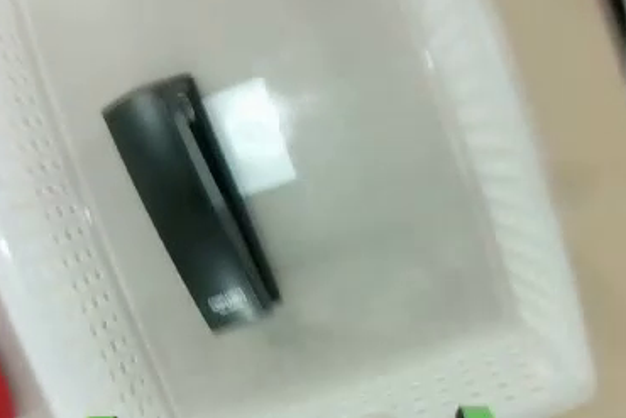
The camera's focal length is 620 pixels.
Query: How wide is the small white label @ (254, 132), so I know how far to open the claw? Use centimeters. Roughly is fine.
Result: 3 cm.
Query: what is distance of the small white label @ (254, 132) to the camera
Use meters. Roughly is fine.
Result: 0.29 m.
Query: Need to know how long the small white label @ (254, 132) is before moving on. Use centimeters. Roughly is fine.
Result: 5 cm.
